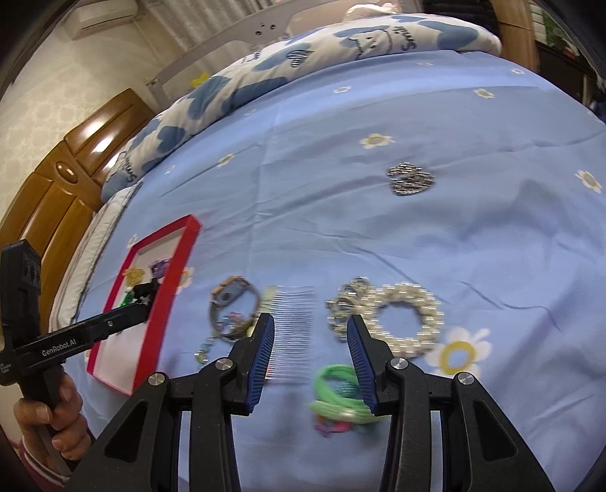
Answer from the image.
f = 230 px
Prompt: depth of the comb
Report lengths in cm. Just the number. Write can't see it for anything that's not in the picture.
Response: 19.3

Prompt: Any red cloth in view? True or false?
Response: false

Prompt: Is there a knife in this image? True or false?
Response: false

